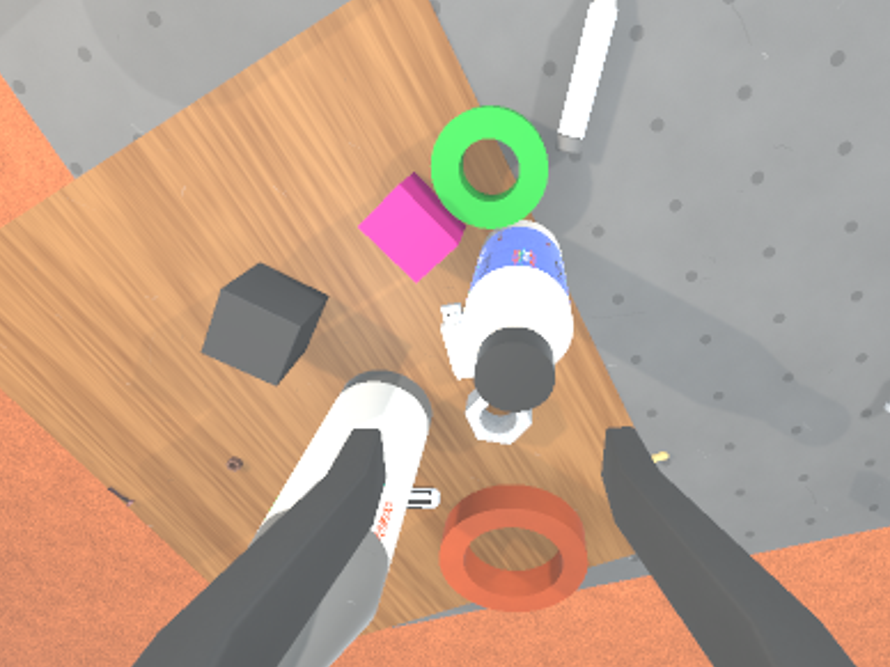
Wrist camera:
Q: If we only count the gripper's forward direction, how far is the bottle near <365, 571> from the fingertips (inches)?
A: Approximately 1.6 inches.
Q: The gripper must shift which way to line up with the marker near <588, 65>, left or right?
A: Right!
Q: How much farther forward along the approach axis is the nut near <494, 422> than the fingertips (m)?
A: About 0.172 metres, forward only.
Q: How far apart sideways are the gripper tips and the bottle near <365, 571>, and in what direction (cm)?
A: Estimate: 5.7 centimetres left.
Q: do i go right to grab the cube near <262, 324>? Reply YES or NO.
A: NO
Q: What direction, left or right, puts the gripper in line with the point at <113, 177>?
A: I'd say left.
